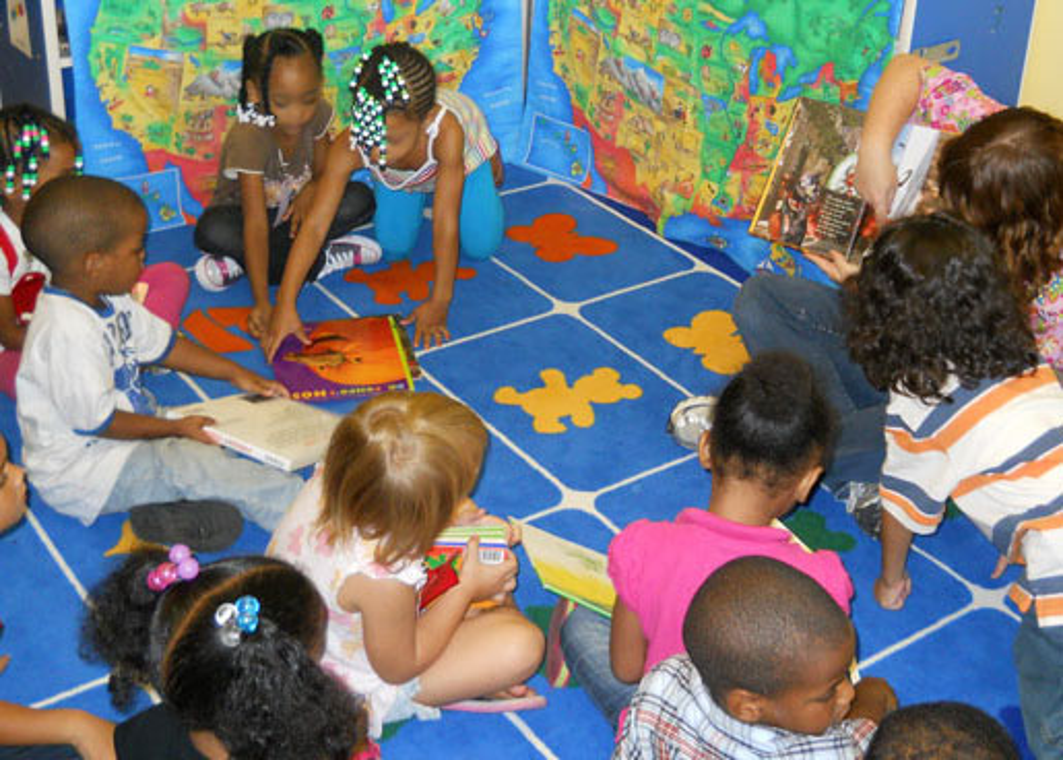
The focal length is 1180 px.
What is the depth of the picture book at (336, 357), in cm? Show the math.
Edge pixels: (271, 366), (413, 351)
True size: about 32.6 cm
Size in pixels = sqrt((413 - 271)^2 + (366 - 351)^2) = 143 px
Distance = focal length * true size / size in pixels = 1180 * 32.6 / 143 = 269.0 cm
